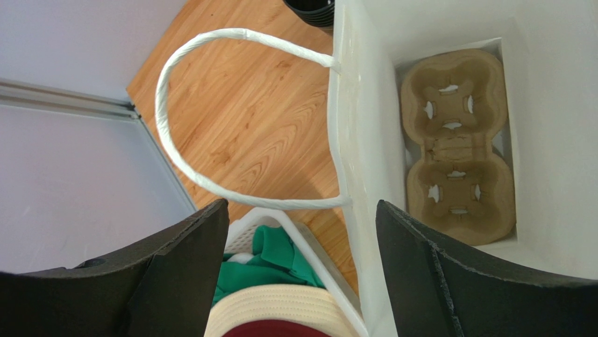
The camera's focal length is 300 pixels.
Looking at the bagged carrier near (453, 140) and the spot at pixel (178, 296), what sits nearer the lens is the spot at pixel (178, 296).
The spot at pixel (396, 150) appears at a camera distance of 33.8 centimetres.
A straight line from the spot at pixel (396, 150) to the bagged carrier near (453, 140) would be 6.5 centimetres long.
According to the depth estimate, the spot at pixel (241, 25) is 50.5 centimetres from the camera.
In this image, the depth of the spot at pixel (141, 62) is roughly 60.3 centimetres.
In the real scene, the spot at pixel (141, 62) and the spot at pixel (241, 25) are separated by 24.0 centimetres, point to point.
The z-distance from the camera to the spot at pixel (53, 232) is 41.2 centimetres.
